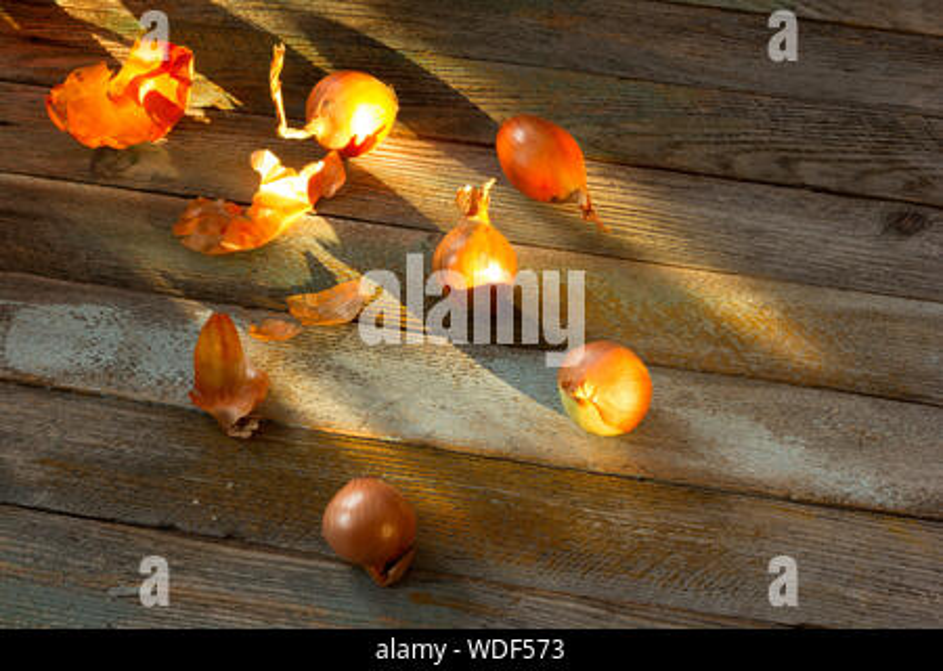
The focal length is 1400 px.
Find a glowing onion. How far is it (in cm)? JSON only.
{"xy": [340, 110], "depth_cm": 85.0}
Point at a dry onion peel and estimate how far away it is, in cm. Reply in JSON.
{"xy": [265, 206], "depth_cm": 85.2}
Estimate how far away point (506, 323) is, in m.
0.834
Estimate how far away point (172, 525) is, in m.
0.791
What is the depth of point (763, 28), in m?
0.919
